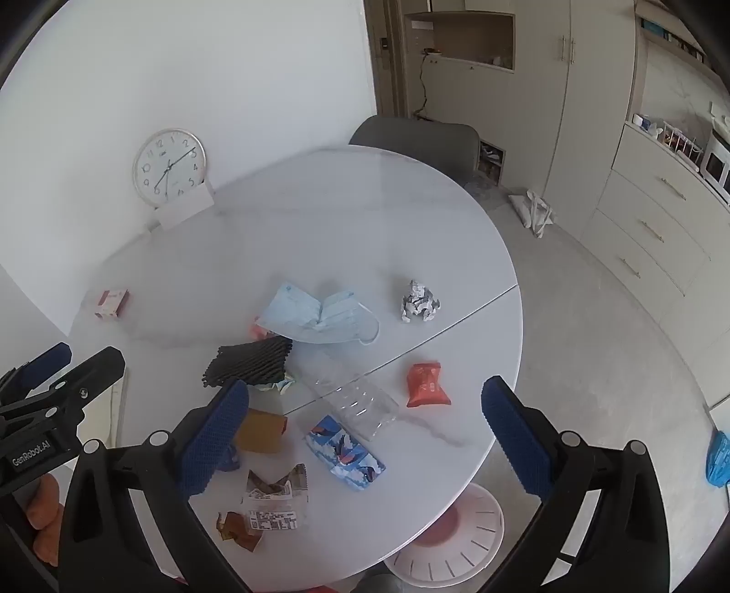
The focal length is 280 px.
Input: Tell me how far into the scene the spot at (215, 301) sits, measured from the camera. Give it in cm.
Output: 50.8 cm
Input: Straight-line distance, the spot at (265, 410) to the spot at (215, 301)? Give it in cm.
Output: 26.3 cm
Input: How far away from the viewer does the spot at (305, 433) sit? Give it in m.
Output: 0.346 m
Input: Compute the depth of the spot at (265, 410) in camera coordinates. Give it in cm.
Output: 36.8 cm
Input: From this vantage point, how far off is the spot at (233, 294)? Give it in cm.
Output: 51.1 cm
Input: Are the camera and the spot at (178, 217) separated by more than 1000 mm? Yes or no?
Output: No
